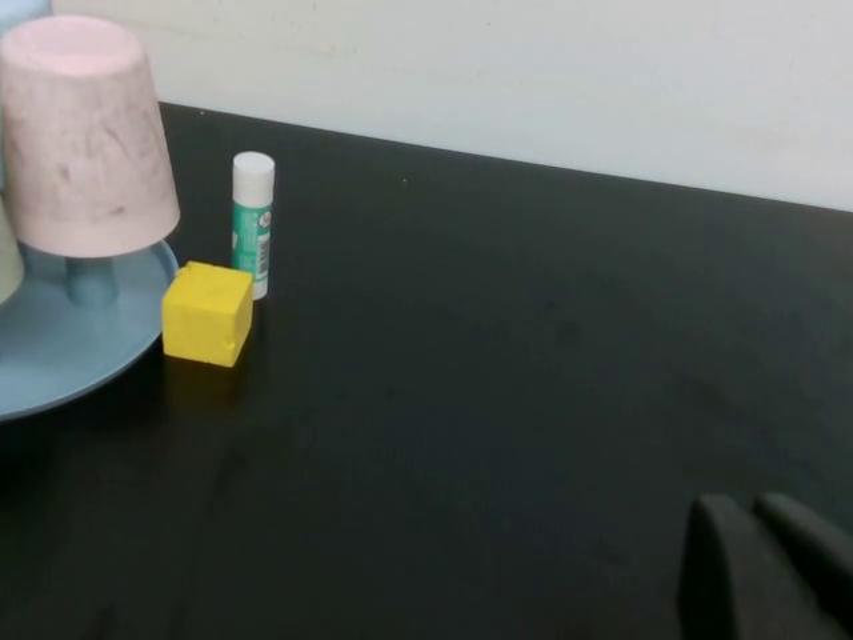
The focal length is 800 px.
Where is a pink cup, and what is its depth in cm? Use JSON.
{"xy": [89, 183], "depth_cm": 31.3}
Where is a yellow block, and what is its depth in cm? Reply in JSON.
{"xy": [208, 299], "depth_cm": 36.0}
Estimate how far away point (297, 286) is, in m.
0.429
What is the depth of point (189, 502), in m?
0.317
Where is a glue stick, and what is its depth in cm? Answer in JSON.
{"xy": [253, 167], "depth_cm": 37.4}
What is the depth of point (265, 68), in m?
0.536
